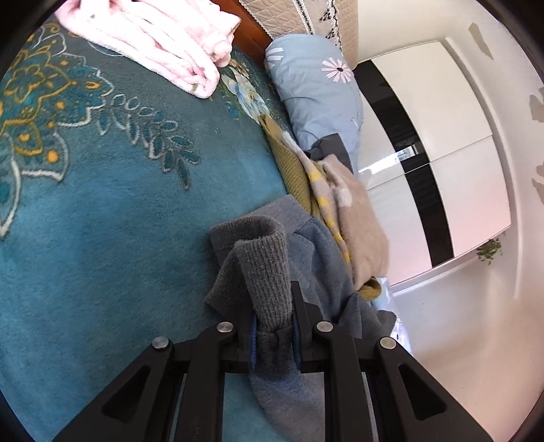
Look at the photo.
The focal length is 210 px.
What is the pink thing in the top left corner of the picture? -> A bunched-up pink cloth
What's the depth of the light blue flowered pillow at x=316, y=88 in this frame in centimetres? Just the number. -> 57.8
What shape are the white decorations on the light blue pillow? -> Daisy-like flowers
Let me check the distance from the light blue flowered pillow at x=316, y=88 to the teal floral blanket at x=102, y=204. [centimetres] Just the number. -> 73.4
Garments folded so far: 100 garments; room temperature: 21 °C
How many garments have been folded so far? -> 100 garments
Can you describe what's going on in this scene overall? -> A gripper with black, ridged fingers is reaching over a bed covered with a patterned blanket, close to some crumpled grey fabric. More folded or piled cloth and a pillow lie further along the bed. A white wardrobe with a dark glossy band stands against a pale wall.
